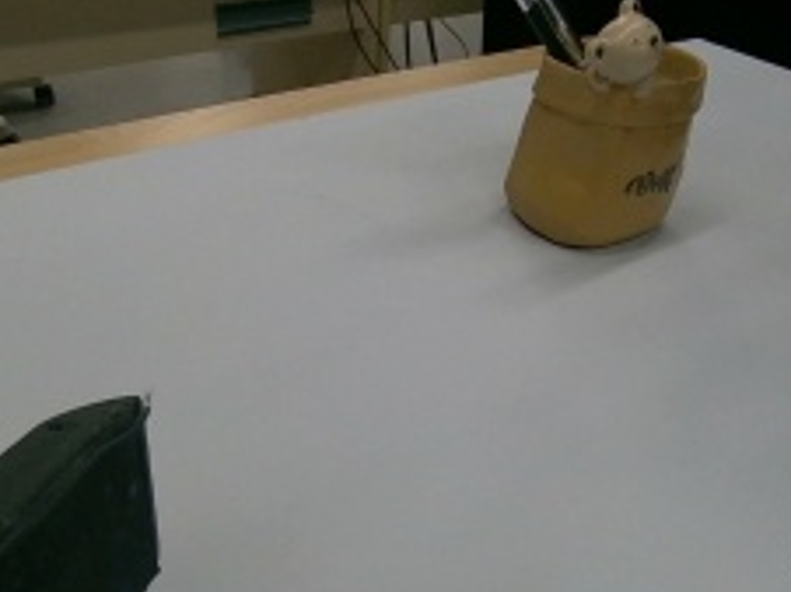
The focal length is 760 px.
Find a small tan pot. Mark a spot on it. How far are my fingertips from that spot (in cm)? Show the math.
Where the fingertips would meet: at (464, 437), depth ≈ 11.4 cm
Small tan pot: at (603, 141), depth ≈ 33.0 cm
Forward = object depth - fingertip depth = 33.0 - 11.4 = 21.6 cm
Right of the fingertips ≈ 7.9 cm
Down from the fingertips ≈ -11.4 cm
Straight-line distance = sqrt(forward^2 + right^2 + down^2) = sqrt(21.6^2 + 7.9^2 + (-11.4)^2) = 25.7 cm
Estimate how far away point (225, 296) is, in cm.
31.7
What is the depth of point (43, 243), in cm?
34.0
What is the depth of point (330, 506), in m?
0.233
